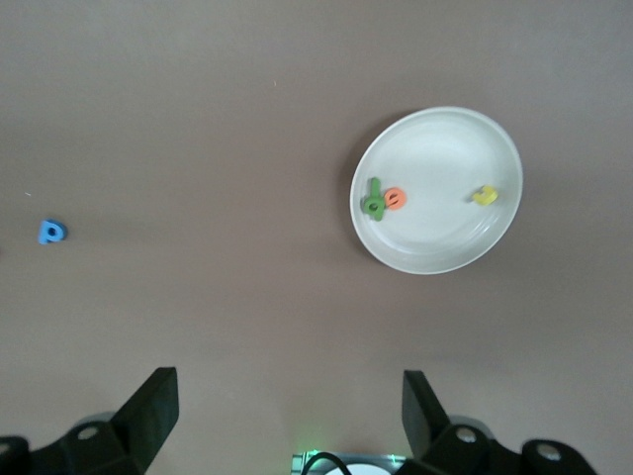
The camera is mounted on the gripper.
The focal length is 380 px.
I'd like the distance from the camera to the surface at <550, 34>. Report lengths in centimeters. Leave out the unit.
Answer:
39.8
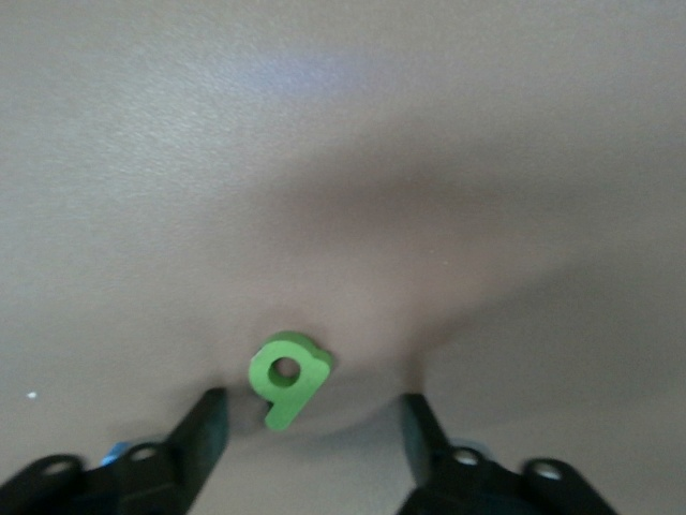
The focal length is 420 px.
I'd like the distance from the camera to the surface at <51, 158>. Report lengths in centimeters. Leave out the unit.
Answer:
13.2
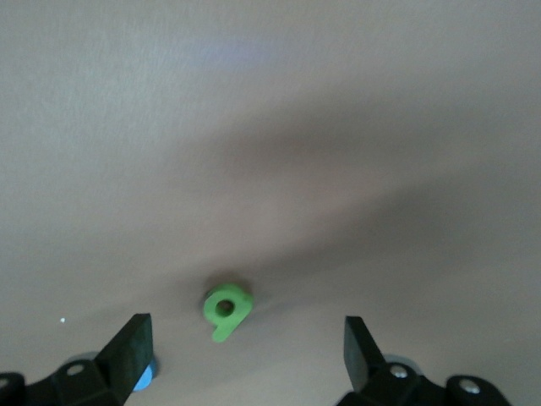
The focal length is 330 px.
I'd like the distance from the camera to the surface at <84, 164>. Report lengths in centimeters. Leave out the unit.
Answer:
16.7
